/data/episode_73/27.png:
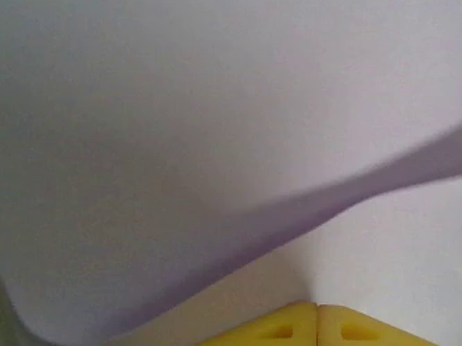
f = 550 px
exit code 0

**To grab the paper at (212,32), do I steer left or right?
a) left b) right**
a

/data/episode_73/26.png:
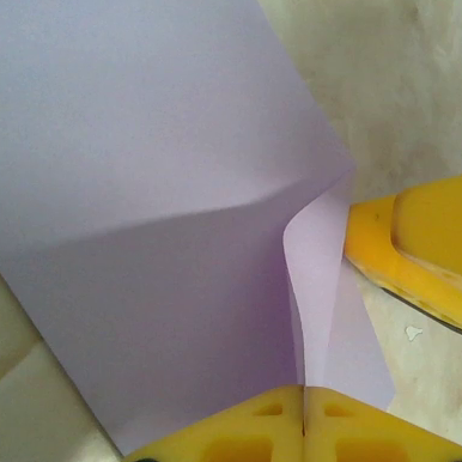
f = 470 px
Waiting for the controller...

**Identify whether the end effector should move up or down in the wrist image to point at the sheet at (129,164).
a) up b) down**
a

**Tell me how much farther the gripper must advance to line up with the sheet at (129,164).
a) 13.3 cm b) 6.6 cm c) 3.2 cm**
c

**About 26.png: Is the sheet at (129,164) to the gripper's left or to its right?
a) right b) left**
b

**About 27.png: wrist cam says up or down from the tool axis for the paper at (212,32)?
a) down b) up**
b

